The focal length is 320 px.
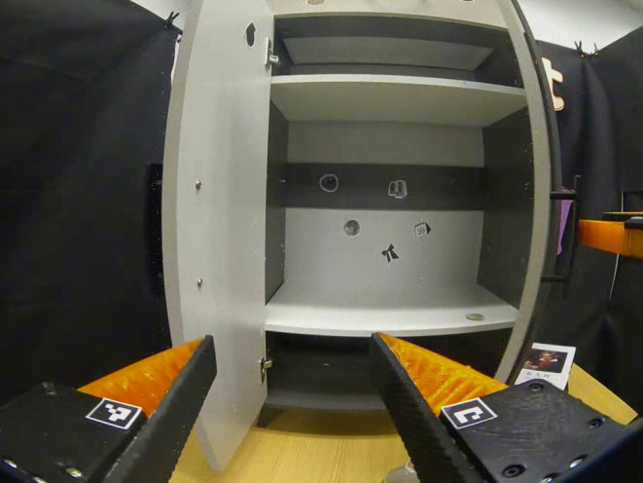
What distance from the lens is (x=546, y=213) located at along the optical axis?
395 millimetres

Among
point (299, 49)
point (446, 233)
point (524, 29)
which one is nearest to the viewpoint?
point (524, 29)

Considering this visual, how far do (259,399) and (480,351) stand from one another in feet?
1.492

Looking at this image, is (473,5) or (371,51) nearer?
(473,5)

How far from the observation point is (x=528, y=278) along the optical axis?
0.417 m

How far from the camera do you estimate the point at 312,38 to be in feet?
1.617

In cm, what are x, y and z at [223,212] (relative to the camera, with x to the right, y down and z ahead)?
(-10.2, -3.3, 31.2)

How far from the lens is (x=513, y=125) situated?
19.52 inches

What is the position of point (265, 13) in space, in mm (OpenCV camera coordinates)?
(-82, -405, 359)

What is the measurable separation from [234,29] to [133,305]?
1.005m

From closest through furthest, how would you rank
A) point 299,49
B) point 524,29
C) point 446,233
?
point 524,29
point 299,49
point 446,233

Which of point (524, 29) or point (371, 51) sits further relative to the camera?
point (371, 51)

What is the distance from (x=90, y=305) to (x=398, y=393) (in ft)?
3.162

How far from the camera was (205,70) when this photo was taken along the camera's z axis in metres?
0.231

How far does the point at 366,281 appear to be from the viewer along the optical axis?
0.706 m

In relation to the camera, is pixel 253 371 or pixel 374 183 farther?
pixel 374 183

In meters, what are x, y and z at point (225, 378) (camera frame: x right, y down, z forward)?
(-0.110, 0.191, 0.330)

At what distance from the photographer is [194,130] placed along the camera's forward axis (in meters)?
0.231

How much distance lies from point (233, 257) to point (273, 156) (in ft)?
0.923

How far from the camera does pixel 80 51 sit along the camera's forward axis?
507 mm

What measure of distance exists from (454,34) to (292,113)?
1.279 ft

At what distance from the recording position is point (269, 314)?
52.7 cm

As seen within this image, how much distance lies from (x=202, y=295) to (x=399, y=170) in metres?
0.535
